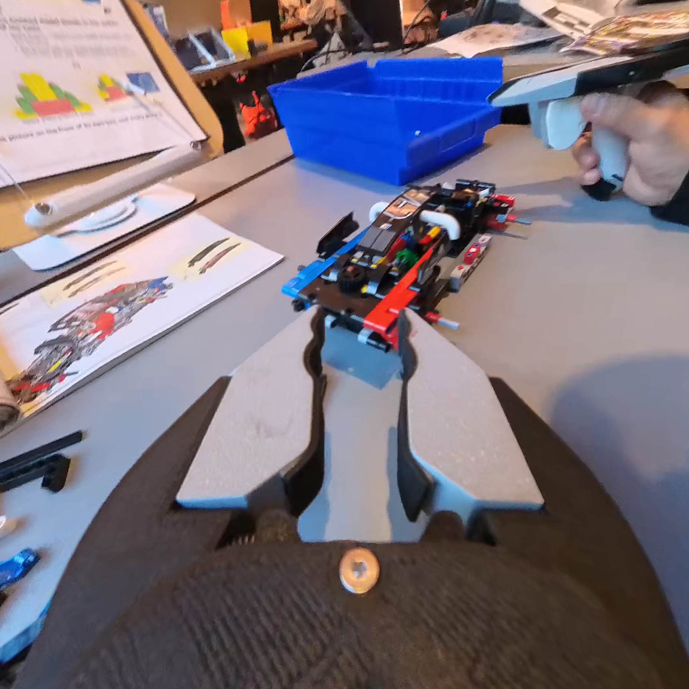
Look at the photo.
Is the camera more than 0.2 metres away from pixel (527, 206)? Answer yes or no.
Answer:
Yes
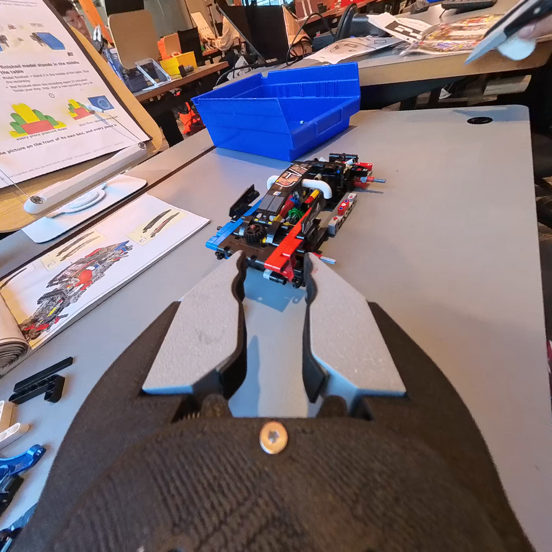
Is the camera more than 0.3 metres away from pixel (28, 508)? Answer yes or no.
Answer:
No
